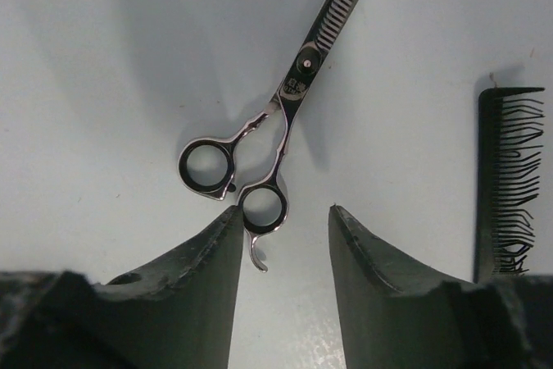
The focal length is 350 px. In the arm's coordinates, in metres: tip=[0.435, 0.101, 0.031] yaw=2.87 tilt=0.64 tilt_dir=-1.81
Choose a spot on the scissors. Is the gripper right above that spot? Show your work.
Scissors: pixel (333, 10)
Going straight down, the gripper lands at: (286, 202)
Gap right in the image ≈ 0.019 m
Gap up in the image ≈ 0.083 m
Image right, in the arm's axes = (cos(yaw), sin(yaw)) = (cos(2.87), sin(2.87)) = (-0.963, 0.268)
Image up, in the arm's axes = (-sin(yaw), cos(yaw)) = (-0.268, -0.963)
Move = gap right × image right + gap up × image up = 0.019 × (-0.963, 0.268) + 0.083 × (-0.268, -0.963) = (-0.041, -0.075) m
Goal = tip + move = (0.435, 0.101) + (-0.041, -0.075) = (0.394, 0.026) m
Length of the move = √((-0.041)² + (-0.075)²) = 0.085 m
Lined up (within 0.02 m)? 0.085 ≥ 0.02, so no
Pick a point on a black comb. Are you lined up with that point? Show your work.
Black comb: pixel (512, 115)
Going straight down, the gripper lands at: (286, 202)
Gap right in the image ≈ 0.100 m
Gap up in the image ≈ 0.041 m
Image right, in the arm's axes = (cos(yaw), sin(yaw)) = (cos(2.87), sin(2.87)) = (-0.963, 0.268)
Image up, in the arm's axes = (-sin(yaw), cos(yaw)) = (-0.268, -0.963)
Move = gap right × image right + gap up × image up = 0.100 × (-0.963, 0.268) + 0.041 × (-0.268, -0.963) = (-0.107, -0.013) m
Goal = tip + move = (0.435, 0.101) + (-0.107, -0.013) = (0.328, 0.088) m
Length of the move = √((-0.107)² + (-0.013)²) = 0.108 m
Lined up (within 0.02 m)? 0.108 ≥ 0.02, so no
